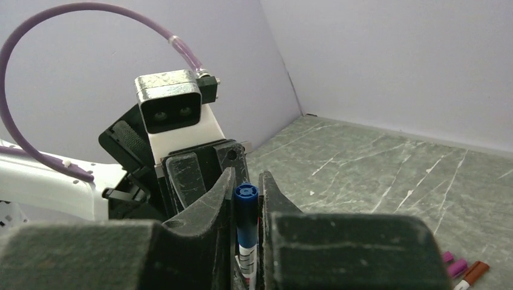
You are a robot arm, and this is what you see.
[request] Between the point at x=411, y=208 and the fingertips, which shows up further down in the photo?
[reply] The point at x=411, y=208 is further down in the photo.
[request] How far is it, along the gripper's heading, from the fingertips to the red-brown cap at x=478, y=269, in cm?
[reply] That'd be 1.9cm.
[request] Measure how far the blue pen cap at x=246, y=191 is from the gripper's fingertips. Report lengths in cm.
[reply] 2.5cm, roughly.
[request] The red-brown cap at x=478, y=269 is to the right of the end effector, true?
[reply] yes
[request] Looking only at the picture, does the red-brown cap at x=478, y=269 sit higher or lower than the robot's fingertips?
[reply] The red-brown cap at x=478, y=269 is lower in the picture.
